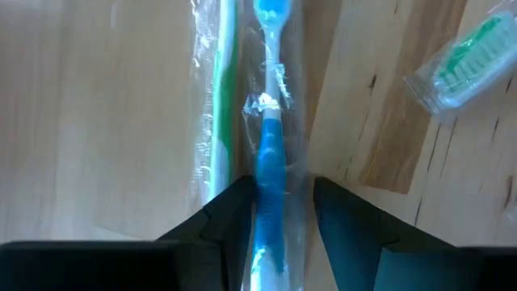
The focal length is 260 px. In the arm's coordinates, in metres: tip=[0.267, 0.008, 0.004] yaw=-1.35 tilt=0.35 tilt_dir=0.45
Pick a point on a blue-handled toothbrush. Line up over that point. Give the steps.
Blue-handled toothbrush: at (271, 153)
Going straight down, the gripper lands at: (284, 193)
Error right in the image: about -0.005 m
Error up in the image: about 0.017 m
Image right, in the arm's axes = (cos(yaw), sin(yaw)) = (cos(-1.35), sin(-1.35)) = (0.219, -0.976)
Image up, in the arm's axes = (-sin(yaw), cos(yaw)) = (0.976, 0.219)
Move = error right * image right + error up * image up = -0.005 * (0.219, -0.976) + 0.017 * (0.976, 0.219) = (0.015, 0.009) m
New position = tip + move = (0.267, 0.008) + (0.015, 0.009) = (0.282, 0.017) m
Distance to move = sqrt(0.015^2 + 0.009^2) = 0.017 m
Lined up before the move (within 0.02 m)? 0.017 < 0.02, so yes
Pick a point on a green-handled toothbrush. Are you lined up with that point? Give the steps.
Green-handled toothbrush: at (222, 97)
Going straight down, the gripper lands at: (284, 193)
Error right in the image: about -0.023 m
Error up in the image: about 0.038 m
Image right, in the arm's axes = (cos(yaw), sin(yaw)) = (cos(-1.35), sin(-1.35)) = (0.219, -0.976)
Image up, in the arm's axes = (-sin(yaw), cos(yaw)) = (0.976, 0.219)
Move = error right * image right + error up * image up = -0.023 * (0.219, -0.976) + 0.038 * (0.976, 0.219) = (0.032, 0.031) m
New position = tip + move = (0.267, 0.008) + (0.032, 0.031) = (0.299, 0.039) m
Distance to move = sqrt(0.032^2 + 0.031^2) = 0.045 m
Lined up (within 0.02 m)? 0.045 >= 0.02, so no
